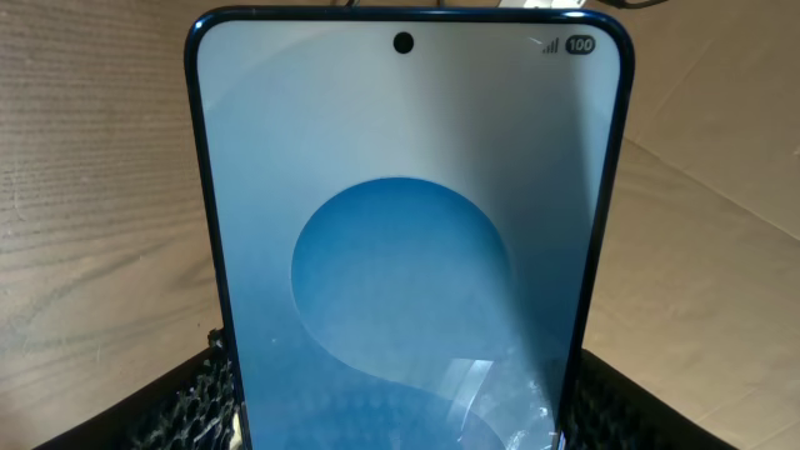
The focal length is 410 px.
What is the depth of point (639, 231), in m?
0.76
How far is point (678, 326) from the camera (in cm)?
75.3
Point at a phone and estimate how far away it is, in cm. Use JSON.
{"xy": [409, 129], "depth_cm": 6.7}
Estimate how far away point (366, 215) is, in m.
0.07
